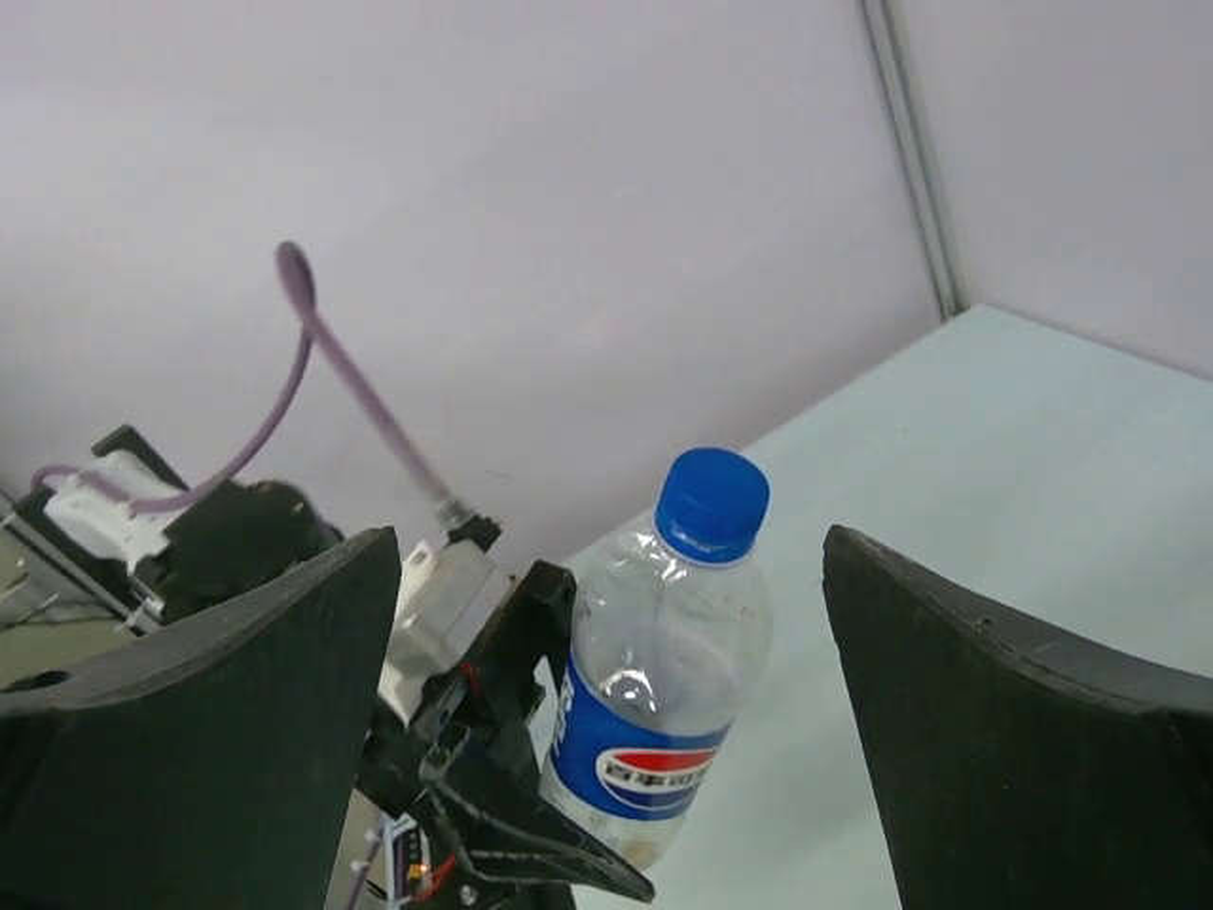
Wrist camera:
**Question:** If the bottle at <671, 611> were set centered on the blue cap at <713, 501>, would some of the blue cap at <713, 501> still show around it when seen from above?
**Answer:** no

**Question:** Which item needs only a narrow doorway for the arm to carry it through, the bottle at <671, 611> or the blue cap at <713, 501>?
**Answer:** the blue cap

